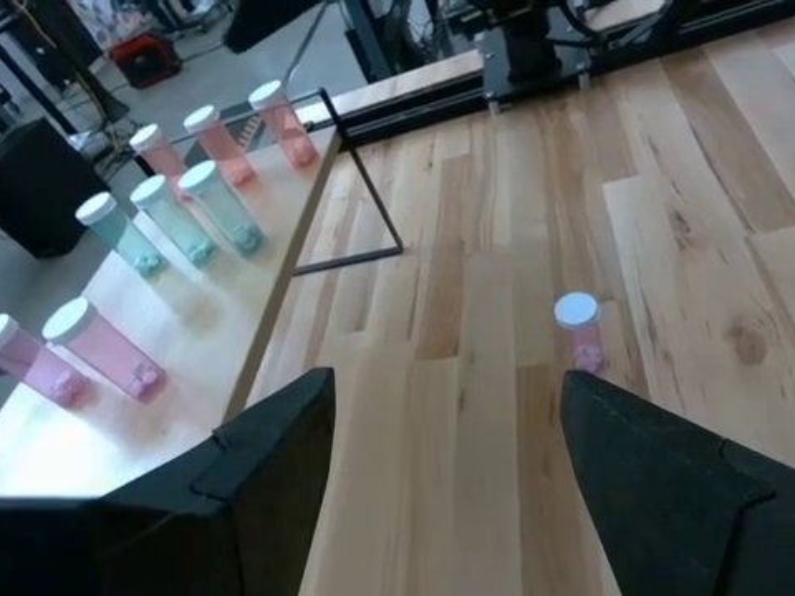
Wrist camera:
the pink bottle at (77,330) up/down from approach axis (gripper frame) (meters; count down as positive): 0.052
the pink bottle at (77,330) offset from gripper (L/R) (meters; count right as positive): -0.182
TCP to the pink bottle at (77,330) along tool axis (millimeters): 156
